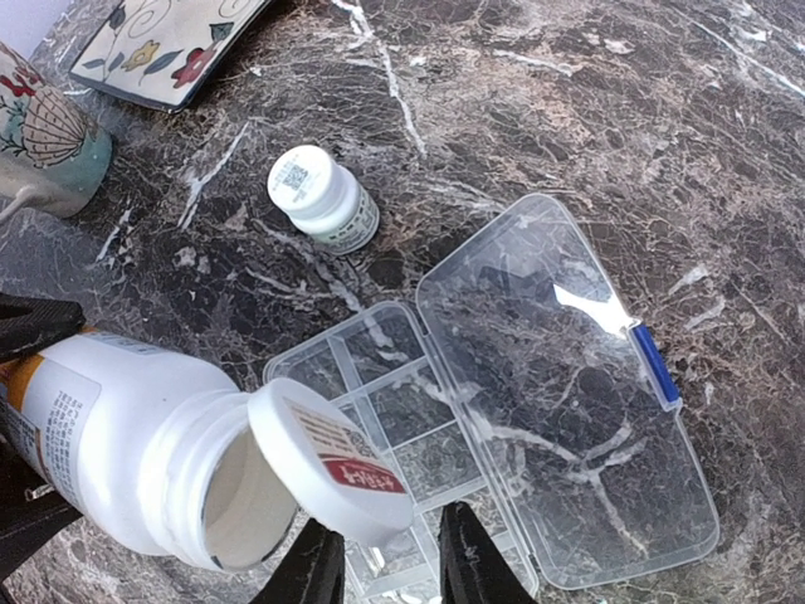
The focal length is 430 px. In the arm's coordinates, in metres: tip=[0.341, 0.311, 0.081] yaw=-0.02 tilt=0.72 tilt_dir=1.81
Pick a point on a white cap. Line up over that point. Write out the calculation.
White cap: pixel (322, 458)
Where the gripper would land: (431, 477)
Error right in the picture ≈ -0.003 m
Error up in the picture ≈ 0.020 m
Picture right, in the arm's axes = (cos(yaw), sin(yaw)) = (cos(-0.02), sin(-0.02)) = (1.000, -0.020)
Picture up, in the arm's axes = (-sin(yaw), cos(yaw)) = (0.020, 1.000)
Move = error right × picture right + error up × picture up = -0.003 × (1.000, -0.020) + 0.020 × (0.020, 1.000) = (-0.003, 0.020) m
New position = tip + move = (0.341, 0.311) + (-0.003, 0.020) = (0.338, 0.331) m
Length of the move = √((-0.003)² + 0.020²) = 0.02022 m
Lined up to begin with (within 0.02 m)? 0.02022 ≥ 0.02, so no
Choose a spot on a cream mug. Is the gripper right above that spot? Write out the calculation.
Cream mug: pixel (54, 150)
Where the gripper would land: (431, 477)
Error right in the picture ≈ -0.216 m
Error up in the picture ≈ 0.168 m
Picture right, in the arm's axes = (cos(yaw), sin(yaw)) = (cos(-0.02), sin(-0.02)) = (1.000, -0.020)
Picture up, in the arm's axes = (-sin(yaw), cos(yaw)) = (0.020, 1.000)
Move = error right × picture right + error up × picture up = -0.216 × (1.000, -0.020) + 0.168 × (0.020, 1.000) = (-0.213, 0.172) m
New position = tip + move = (0.341, 0.311) + (-0.213, 0.172) = (0.128, 0.483) m
Length of the move = √((-0.213)² + 0.172²) = 0.274 m
Lined up (within 0.02 m)? 0.274 ≥ 0.02, so no
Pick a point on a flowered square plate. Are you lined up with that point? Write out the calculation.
Flowered square plate: pixel (155, 50)
Where the gripper would land: (431, 477)
Error right in the picture ≈ -0.193 m
Error up in the picture ≈ 0.273 m
Picture right, in the arm's axes = (cos(yaw), sin(yaw)) = (cos(-0.02), sin(-0.02)) = (1.000, -0.020)
Picture up, in the arm's axes = (-sin(yaw), cos(yaw)) = (0.020, 1.000)
Move = error right × picture right + error up × picture up = -0.193 × (1.000, -0.020) + 0.273 × (0.020, 1.000) = (-0.188, 0.277) m
New position = tip + move = (0.341, 0.311) + (-0.188, 0.277) = (0.153, 0.588) m
Length of the move = √((-0.188)² + 0.277²) = 0.335 m
Lined up (within 0.02 m)? 0.335 ≥ 0.02, so no
